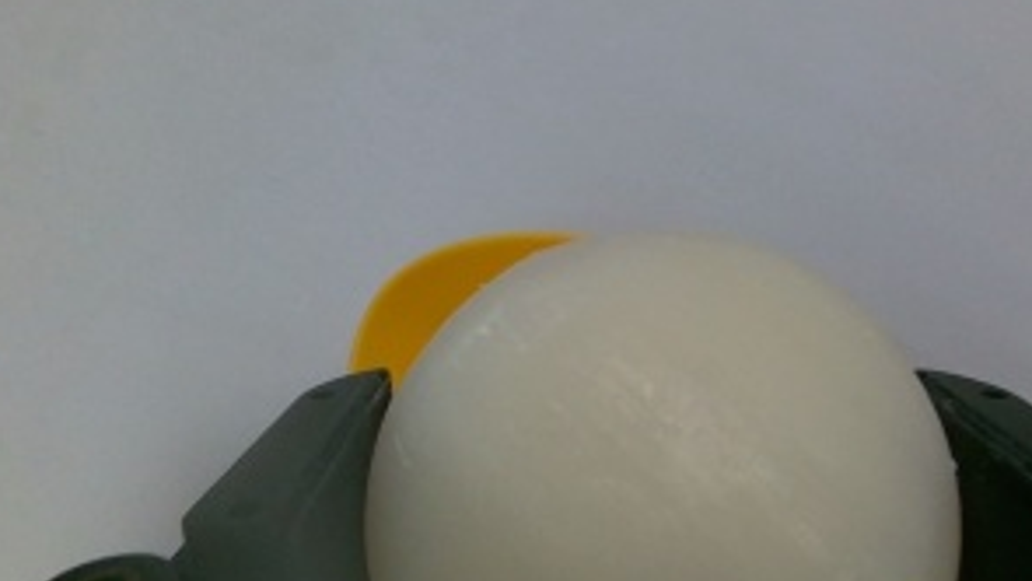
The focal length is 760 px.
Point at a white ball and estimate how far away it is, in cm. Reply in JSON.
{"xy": [662, 512], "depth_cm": 7.1}
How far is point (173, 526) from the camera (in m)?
0.187
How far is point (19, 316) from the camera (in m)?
0.212
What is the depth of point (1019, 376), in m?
0.182
